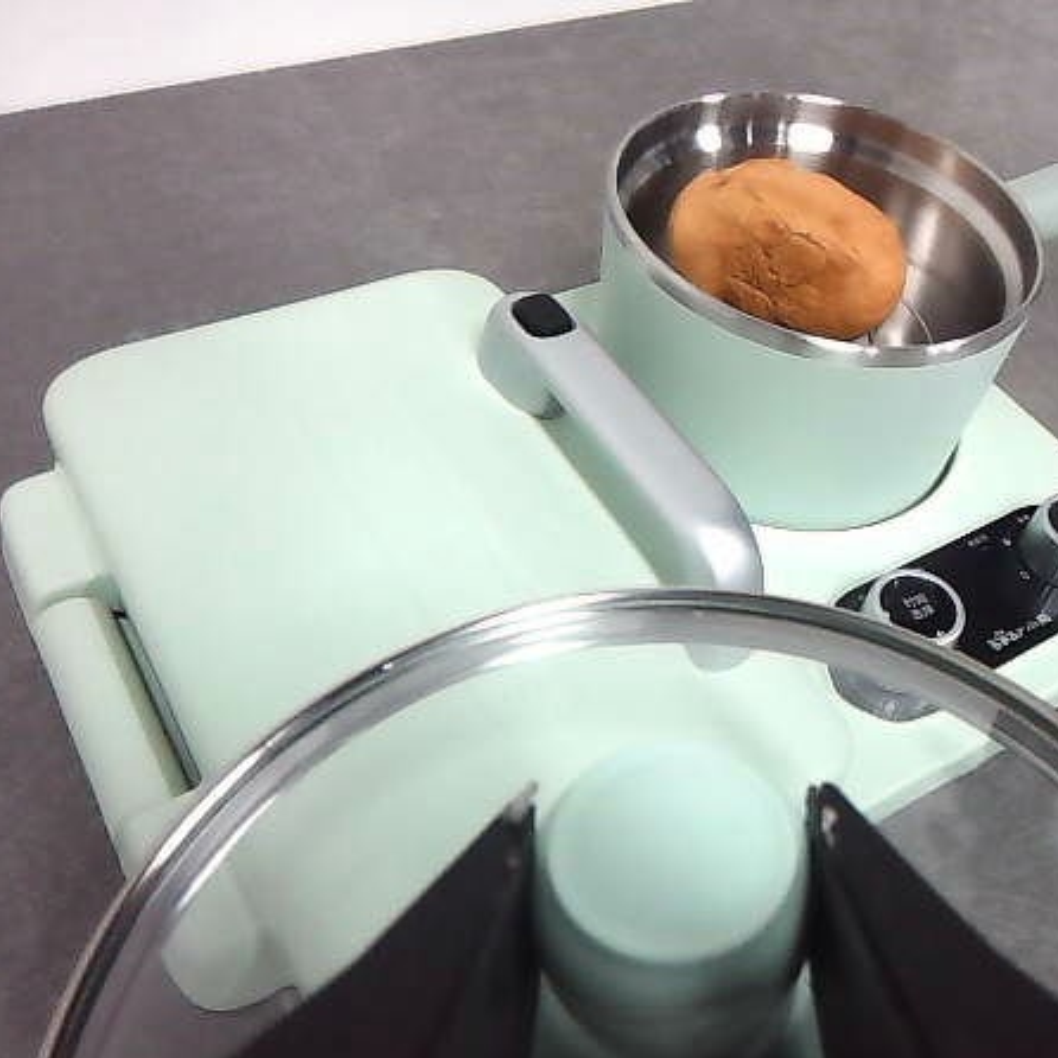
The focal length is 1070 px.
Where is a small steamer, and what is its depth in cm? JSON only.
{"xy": [810, 404], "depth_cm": 35.0}
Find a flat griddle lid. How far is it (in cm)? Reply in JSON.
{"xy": [278, 463], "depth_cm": 34.1}
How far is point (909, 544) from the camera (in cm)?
40.4
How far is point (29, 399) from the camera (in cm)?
45.8
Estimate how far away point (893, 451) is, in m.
0.376
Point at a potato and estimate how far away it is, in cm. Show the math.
Position in the image: (786, 245)
Endpoints: (676, 199), (905, 291)
Apparent size = sqrt((905 - 676)**2 + (291 - 199)**2) = 247 px
Physical size ~ 8.8 cm
Depth = focal length * physical size / apparent size = 1070 * 8.8 / 247 = 38.1 cm
